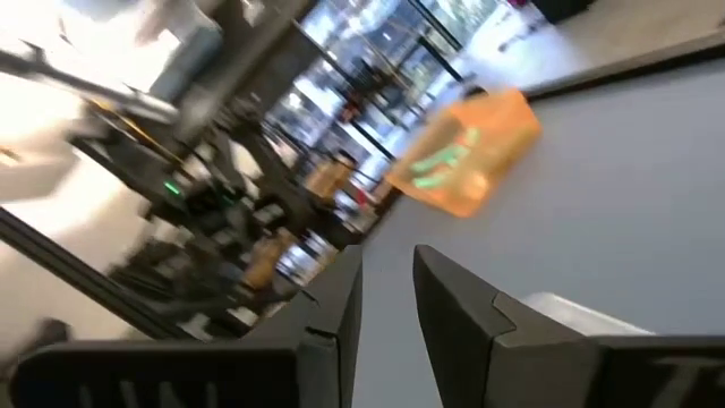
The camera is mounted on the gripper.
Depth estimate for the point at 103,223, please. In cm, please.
290.2

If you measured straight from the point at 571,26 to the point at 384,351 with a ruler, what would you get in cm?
380.7

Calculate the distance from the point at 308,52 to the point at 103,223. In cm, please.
264.0

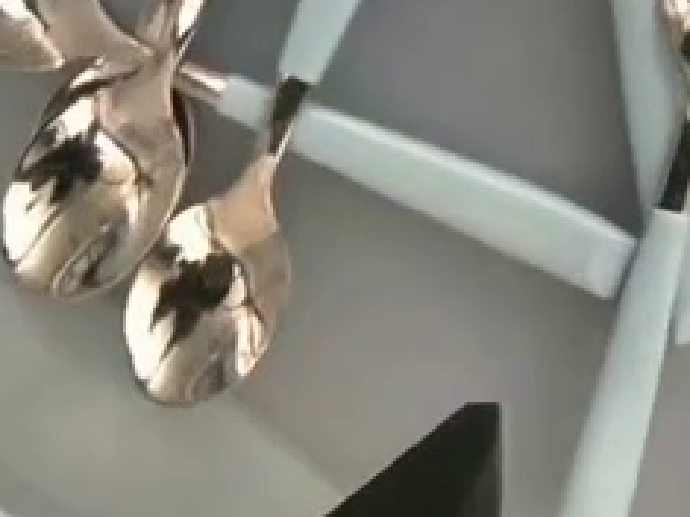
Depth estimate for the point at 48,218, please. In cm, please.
19.3

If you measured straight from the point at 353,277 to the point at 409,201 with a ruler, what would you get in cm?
2.2

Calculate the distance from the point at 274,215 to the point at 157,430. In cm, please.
5.9

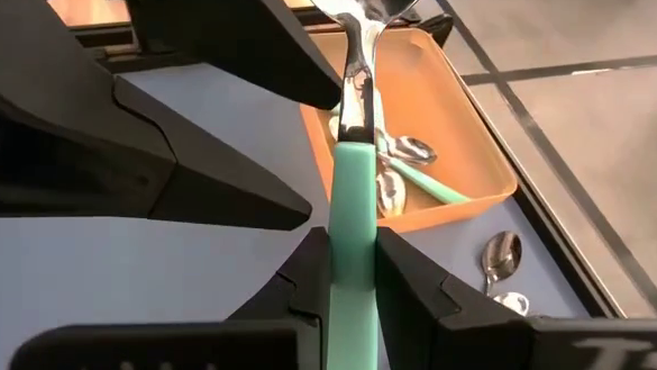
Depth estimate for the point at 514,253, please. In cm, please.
38.7

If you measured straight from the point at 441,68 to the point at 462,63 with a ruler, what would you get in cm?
170.0

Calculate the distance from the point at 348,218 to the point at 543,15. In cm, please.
290.8

